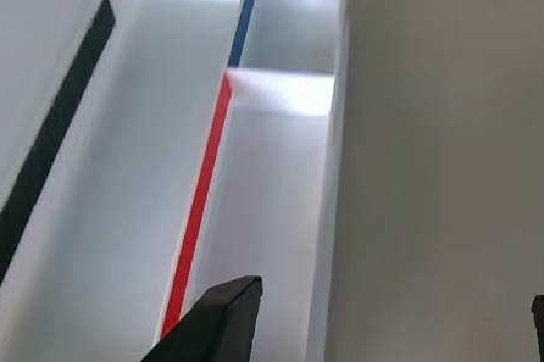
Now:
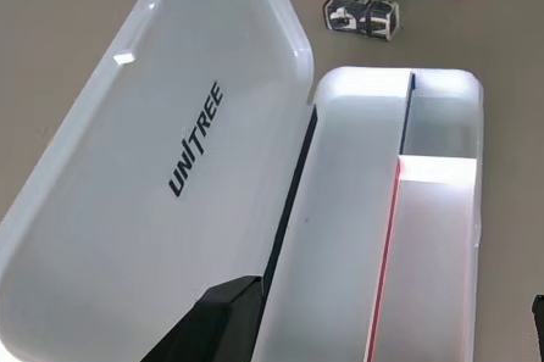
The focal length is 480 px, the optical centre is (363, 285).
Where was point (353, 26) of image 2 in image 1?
out of view
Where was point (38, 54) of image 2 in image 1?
out of view
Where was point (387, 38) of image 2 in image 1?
out of view
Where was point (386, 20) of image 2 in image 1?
out of view
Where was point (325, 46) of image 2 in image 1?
out of view
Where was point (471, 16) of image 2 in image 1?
out of view
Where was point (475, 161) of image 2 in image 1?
moved
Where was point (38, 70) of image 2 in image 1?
out of view
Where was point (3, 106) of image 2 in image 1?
out of view
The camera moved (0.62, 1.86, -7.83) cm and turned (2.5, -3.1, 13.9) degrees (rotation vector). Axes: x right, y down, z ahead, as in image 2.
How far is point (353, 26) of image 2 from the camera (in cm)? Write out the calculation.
In image 1: out of view, so can't triangulate
Estimated depth ≈ 30.9 cm
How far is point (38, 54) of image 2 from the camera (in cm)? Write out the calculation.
In image 1: out of view, so can't triangulate
Estimated depth ≈ 34.1 cm
